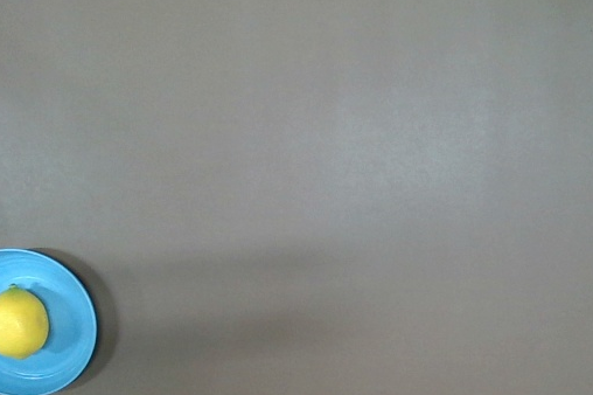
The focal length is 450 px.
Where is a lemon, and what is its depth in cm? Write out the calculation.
Location: (18, 326)
Edge pixels: (1, 354), (32, 294)
Size in the image = sqrt((32 - 1)^2 + (354 - 294)^2) = 68 px
Real size: about 7.9 cm
Distance from the camera = focal length * real size / size in the image = 450 * 7.9 / 68 = 52.3 cm
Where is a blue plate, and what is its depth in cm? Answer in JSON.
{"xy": [54, 367], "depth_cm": 59.9}
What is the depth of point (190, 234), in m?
0.593
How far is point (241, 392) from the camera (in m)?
0.623
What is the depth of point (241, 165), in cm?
58.3
